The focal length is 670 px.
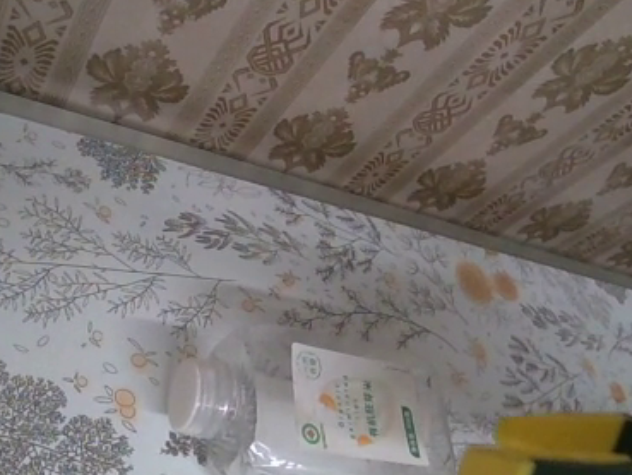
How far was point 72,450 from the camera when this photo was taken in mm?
312

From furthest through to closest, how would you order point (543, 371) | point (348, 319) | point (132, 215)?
point (543, 371)
point (348, 319)
point (132, 215)

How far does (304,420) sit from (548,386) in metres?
0.301

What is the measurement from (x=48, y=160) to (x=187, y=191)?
9.3 centimetres

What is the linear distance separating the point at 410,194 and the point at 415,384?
23.1cm

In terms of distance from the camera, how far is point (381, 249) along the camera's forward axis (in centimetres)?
53.1

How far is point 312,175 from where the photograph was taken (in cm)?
54.9

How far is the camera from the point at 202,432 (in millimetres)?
329

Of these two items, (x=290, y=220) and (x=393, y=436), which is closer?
(x=393, y=436)

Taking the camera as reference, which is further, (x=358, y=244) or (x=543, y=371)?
(x=543, y=371)

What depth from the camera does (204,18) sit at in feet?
1.337

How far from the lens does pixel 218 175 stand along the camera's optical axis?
0.470 m

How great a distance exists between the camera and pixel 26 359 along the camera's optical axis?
32.1 centimetres

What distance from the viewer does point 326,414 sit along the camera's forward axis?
352mm

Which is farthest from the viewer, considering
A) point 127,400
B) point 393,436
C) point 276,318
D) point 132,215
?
point 276,318

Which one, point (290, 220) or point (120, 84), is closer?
point (120, 84)

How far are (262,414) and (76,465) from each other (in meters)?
0.096

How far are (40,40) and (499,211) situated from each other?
0.422 m

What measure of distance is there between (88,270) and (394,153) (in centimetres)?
27.1

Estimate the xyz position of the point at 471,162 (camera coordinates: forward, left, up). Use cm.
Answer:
(56.8, -12.5, 6.0)

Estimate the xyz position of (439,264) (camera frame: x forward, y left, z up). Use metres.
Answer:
(0.564, -0.100, -0.023)

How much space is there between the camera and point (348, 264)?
0.500 metres

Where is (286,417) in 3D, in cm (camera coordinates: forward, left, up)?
(33.4, 1.5, -9.1)
